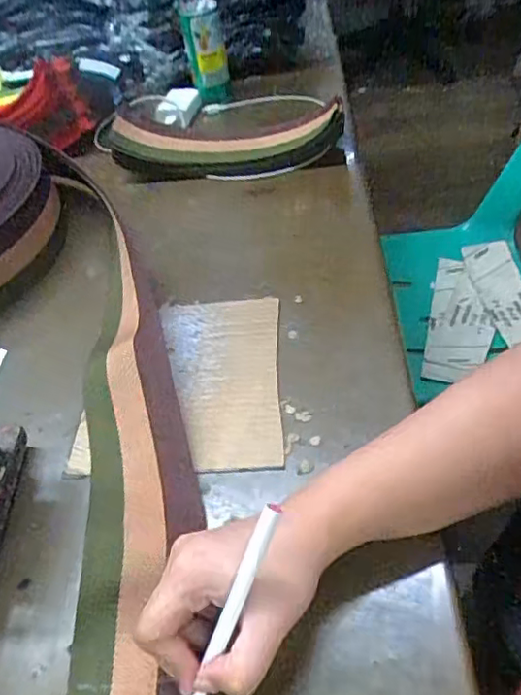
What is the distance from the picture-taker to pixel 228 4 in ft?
2.40

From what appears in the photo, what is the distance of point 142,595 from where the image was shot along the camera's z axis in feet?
1.15

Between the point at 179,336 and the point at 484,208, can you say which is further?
the point at 484,208

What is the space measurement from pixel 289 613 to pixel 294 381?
0.650ft

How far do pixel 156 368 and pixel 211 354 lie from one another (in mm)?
49

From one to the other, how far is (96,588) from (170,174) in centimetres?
47.2

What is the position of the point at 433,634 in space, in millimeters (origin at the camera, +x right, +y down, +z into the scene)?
(96, 159, 334)

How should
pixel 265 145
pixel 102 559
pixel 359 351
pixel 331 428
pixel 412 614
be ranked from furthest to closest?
pixel 265 145 → pixel 359 351 → pixel 331 428 → pixel 102 559 → pixel 412 614

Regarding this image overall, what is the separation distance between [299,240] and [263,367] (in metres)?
0.17

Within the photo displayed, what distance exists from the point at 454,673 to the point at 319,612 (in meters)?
0.08

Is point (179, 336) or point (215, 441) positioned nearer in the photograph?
point (215, 441)

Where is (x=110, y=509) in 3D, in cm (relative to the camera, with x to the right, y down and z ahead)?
(-10.4, 11.1, 40.7)

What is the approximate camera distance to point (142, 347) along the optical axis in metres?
0.48

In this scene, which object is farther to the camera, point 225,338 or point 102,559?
point 225,338

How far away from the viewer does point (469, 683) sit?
317 millimetres

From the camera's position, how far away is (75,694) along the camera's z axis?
1.080ft

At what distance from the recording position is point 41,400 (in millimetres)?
493

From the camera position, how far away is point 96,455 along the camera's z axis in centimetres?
44.0

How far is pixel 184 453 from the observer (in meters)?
0.43

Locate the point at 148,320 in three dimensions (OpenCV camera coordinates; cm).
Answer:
(-9.5, -2.3, 50.0)

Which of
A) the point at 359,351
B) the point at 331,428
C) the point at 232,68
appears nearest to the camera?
the point at 331,428

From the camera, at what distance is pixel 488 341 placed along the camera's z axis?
0.87m

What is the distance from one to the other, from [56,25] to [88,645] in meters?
0.81
